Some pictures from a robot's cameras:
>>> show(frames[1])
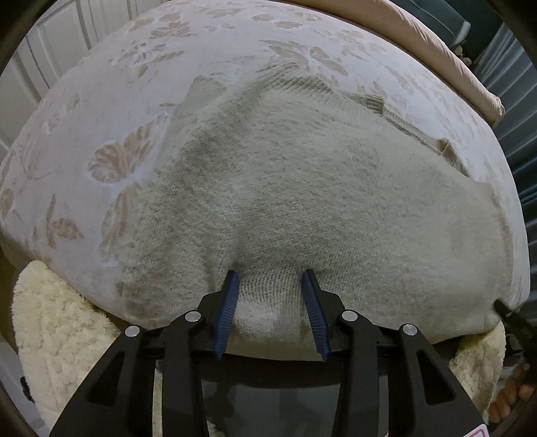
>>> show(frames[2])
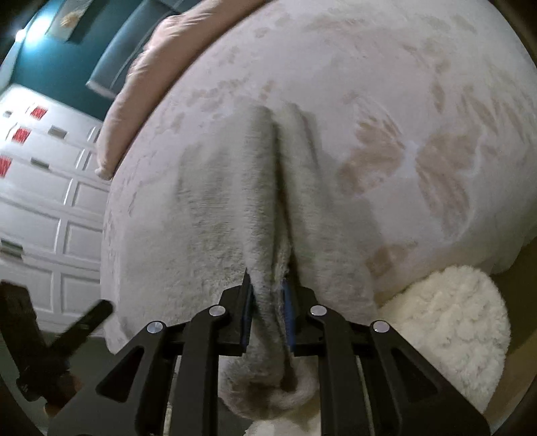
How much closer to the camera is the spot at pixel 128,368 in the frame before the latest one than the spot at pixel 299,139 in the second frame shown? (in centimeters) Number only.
11
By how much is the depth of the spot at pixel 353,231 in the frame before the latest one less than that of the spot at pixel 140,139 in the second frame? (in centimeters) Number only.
54
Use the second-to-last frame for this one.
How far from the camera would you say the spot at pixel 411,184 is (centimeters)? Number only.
15
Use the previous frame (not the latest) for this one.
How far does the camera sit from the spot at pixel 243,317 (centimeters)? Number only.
11
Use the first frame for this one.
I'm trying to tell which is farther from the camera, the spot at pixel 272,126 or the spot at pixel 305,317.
spot at pixel 272,126
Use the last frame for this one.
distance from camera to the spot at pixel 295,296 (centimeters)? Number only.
9
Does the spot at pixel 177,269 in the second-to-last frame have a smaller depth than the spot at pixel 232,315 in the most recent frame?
no
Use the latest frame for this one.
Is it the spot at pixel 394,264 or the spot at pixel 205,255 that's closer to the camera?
spot at pixel 394,264
